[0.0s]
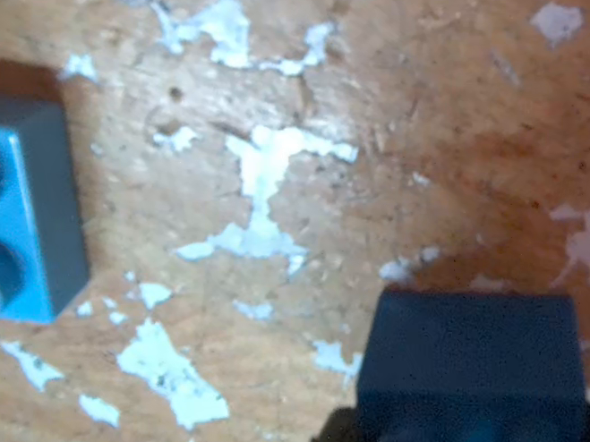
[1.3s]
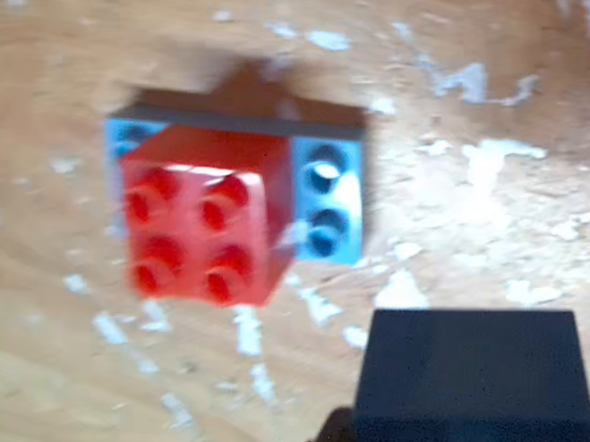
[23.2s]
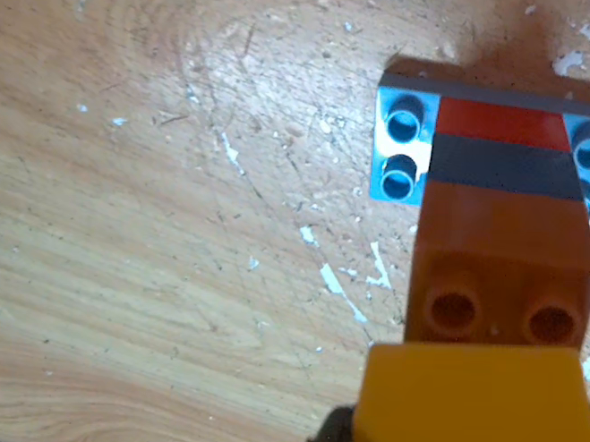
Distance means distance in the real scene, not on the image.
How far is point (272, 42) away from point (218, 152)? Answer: around 36 millimetres
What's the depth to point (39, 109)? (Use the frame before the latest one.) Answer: around 184 millimetres
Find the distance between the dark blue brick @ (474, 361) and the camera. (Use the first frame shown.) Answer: around 87 millimetres
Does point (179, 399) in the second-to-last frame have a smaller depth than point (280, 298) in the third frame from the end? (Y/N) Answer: N
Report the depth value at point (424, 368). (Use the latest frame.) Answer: around 88 millimetres
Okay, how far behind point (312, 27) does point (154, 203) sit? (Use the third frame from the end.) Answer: around 24 millimetres
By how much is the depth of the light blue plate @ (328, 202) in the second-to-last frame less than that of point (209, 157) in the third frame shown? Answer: 31 millimetres
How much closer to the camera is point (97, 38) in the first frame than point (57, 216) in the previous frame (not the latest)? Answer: 102 millimetres
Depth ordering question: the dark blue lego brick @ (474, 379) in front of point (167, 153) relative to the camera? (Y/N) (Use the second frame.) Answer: Y
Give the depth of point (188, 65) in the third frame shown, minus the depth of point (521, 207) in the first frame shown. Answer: 84 millimetres
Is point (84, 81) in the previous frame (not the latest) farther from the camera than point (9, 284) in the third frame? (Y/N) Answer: N
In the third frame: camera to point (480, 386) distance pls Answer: around 84 millimetres
